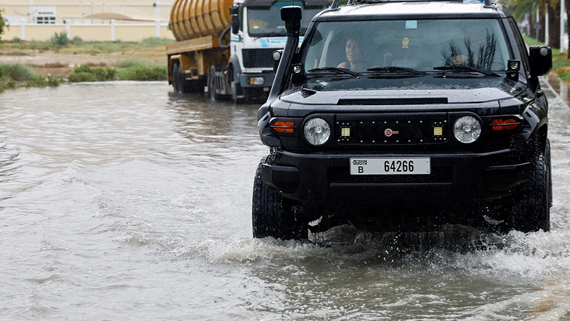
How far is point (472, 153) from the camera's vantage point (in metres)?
6.72

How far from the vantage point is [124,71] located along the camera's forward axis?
48301 millimetres

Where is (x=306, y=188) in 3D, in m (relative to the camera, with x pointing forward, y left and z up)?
(6.96, -0.14, -0.18)

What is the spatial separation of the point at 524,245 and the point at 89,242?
11.0ft

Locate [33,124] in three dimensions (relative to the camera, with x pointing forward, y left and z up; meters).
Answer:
(20.92, 4.81, 0.69)

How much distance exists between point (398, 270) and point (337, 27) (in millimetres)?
2177

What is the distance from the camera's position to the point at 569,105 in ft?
71.8

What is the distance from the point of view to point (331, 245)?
7.81 m

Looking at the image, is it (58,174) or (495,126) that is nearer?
(495,126)

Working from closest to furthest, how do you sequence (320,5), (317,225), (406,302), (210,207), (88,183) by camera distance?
(406,302), (317,225), (210,207), (88,183), (320,5)

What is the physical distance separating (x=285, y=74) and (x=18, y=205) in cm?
361

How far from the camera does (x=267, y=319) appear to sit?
5.83m

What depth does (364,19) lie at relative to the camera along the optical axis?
8.17 m

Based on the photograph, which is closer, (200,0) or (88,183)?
(88,183)

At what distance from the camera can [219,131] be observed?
61.7 feet

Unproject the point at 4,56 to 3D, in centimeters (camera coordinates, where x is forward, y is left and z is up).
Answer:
(6740, 1731, 639)

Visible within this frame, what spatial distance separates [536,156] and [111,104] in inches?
851

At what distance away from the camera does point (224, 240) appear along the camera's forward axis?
26.6ft

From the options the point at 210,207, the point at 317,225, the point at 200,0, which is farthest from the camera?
the point at 200,0

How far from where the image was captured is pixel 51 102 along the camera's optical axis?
29.3m

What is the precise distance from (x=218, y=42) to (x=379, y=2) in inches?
805

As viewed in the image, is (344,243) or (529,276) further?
(344,243)

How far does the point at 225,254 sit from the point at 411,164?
1537 mm
